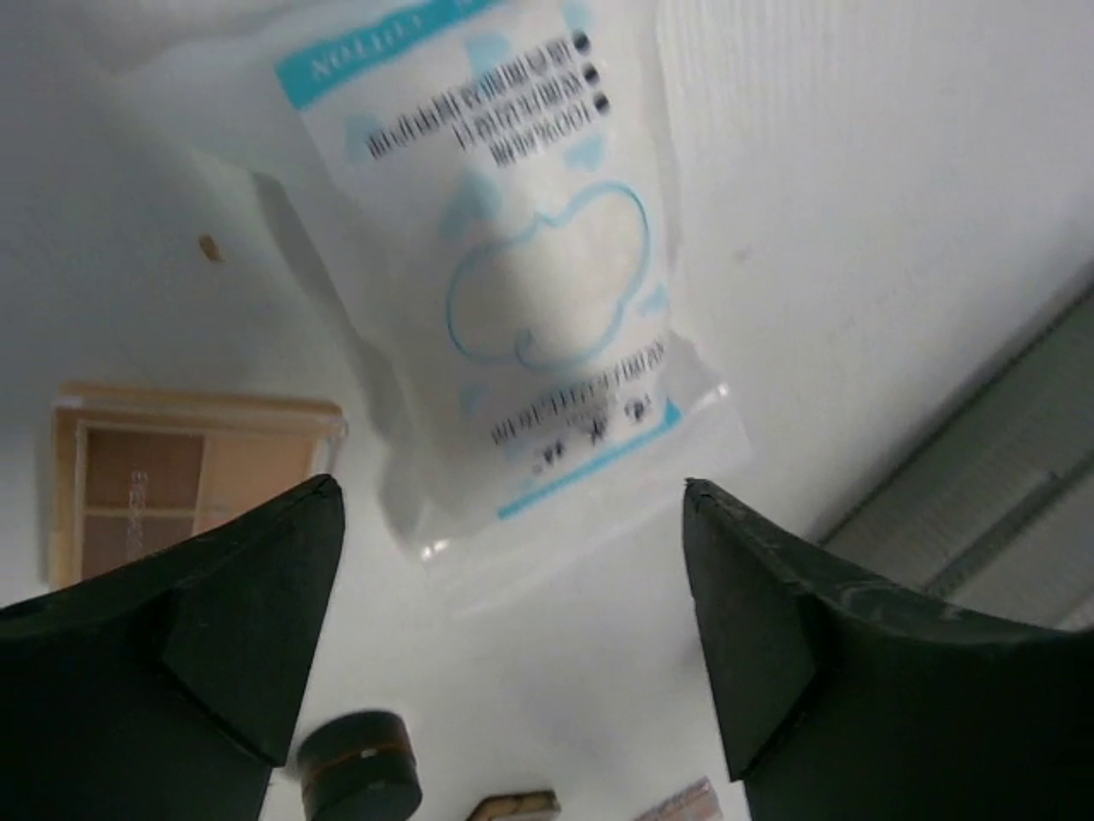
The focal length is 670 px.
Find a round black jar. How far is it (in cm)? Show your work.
Location: (359, 770)
Opposite edges: (300, 777), (415, 761)
Size in the image = √((415 - 300)² + (777 - 761)²) = 116 px
Real size ≈ 4.5 cm
Distance = focal length × real size / size in the image = 670 × 4.5 / 116 = 26.0 cm
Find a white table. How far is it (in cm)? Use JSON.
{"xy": [889, 206], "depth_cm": 22.6}
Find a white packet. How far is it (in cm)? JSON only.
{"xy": [529, 289], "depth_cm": 13.9}
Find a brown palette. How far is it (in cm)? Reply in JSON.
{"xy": [171, 478], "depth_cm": 17.9}
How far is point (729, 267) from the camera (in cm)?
21.4
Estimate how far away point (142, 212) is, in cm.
14.3
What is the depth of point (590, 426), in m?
0.17
